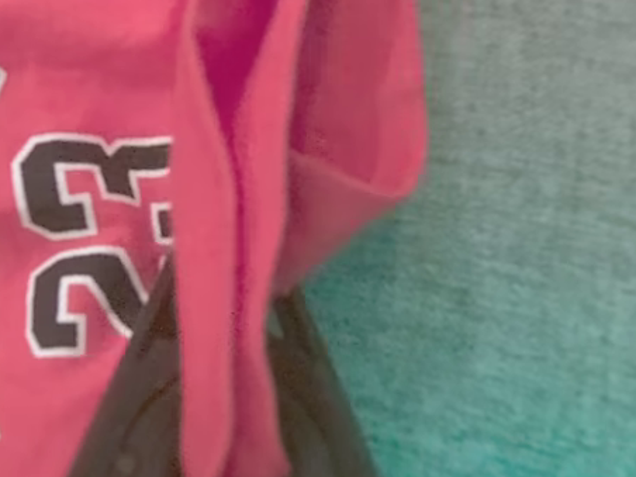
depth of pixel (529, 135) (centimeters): 10.0
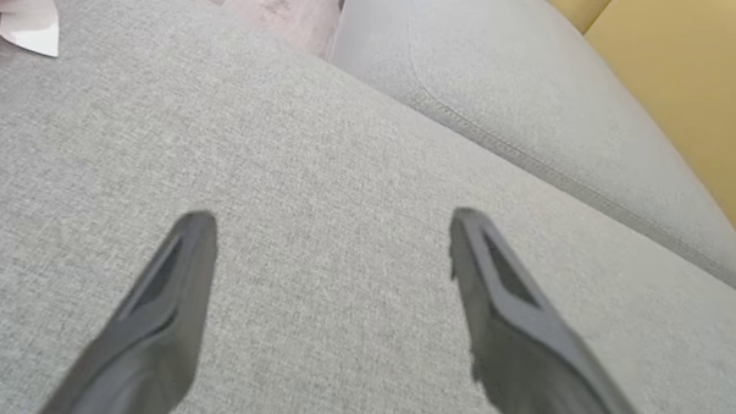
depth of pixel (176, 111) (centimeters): 27.7
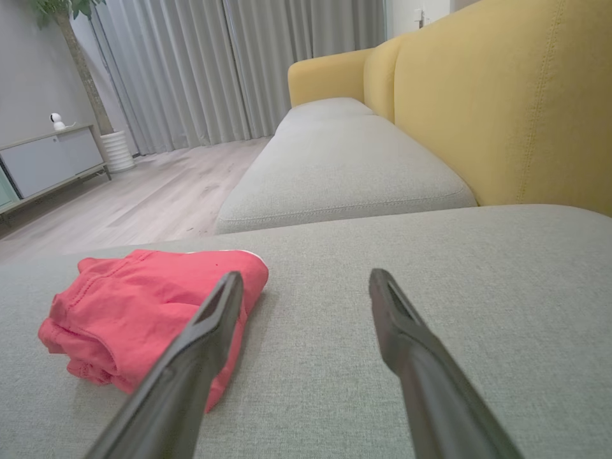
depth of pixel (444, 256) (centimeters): 33.6
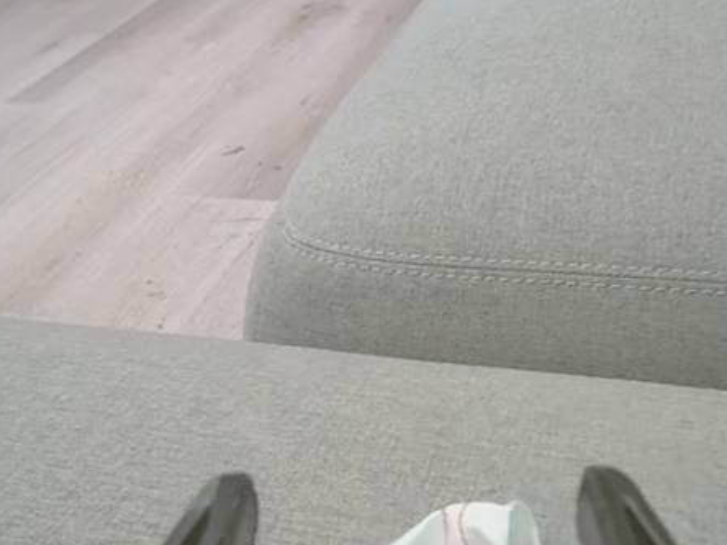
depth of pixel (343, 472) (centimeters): 23.1
